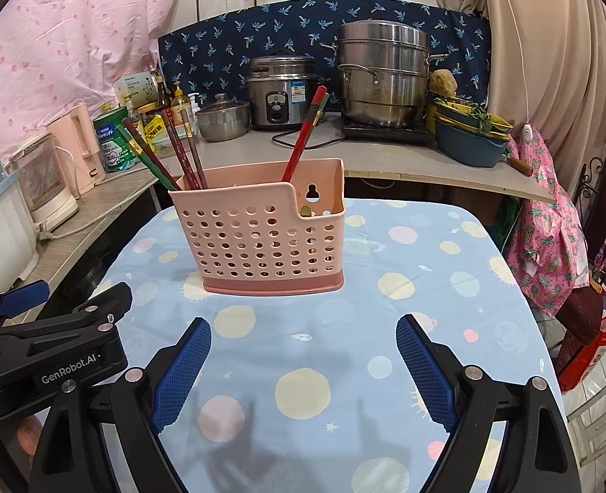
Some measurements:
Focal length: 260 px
What's the camera's distance to the surface at (483,278), in centimetres? A rough figure will do. Answer in JSON.

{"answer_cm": 31}

At what distance from the camera does the surface at (296,305) appear, in centimetres? A rough figure will do. Answer in JSON.

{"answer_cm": 30}

closest to cam between the surface at (404,341) and the surface at (353,207)? Answer in JSON.

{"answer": "surface at (404,341)"}

Where along the depth axis is the surface at (256,61), counting from the camera, in centimetres? A rough figure will do. Answer in JSON.

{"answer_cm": 67}

Work out how much farther the surface at (396,193) lies from the camera than the surface at (171,251) does. [centimetres] A rough figure will do. Answer in JSON.

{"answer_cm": 19}

